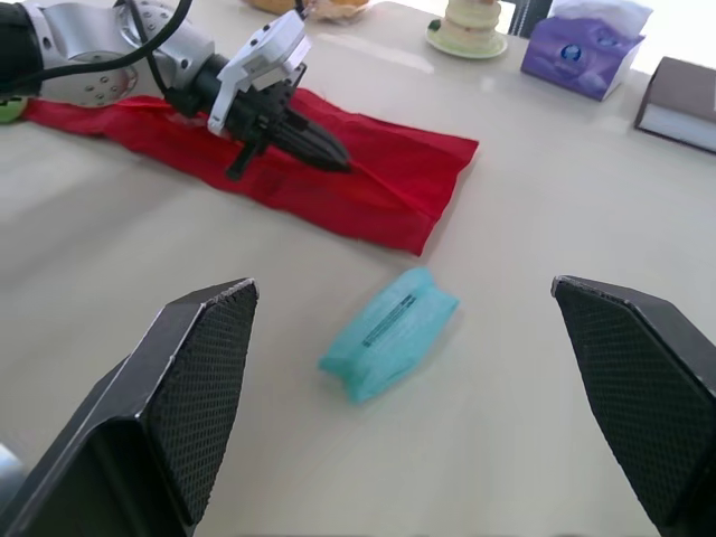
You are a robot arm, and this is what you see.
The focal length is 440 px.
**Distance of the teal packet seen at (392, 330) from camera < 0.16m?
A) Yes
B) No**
B

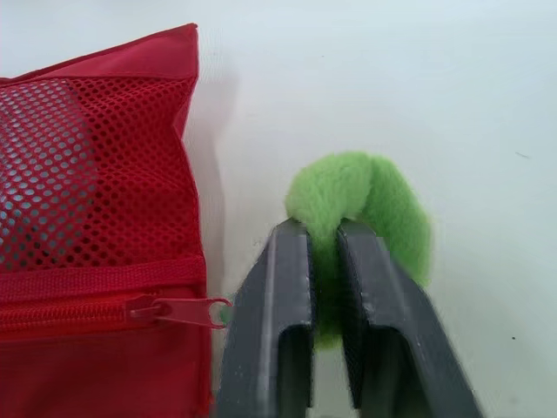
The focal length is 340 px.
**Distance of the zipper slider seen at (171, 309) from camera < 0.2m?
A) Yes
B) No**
A

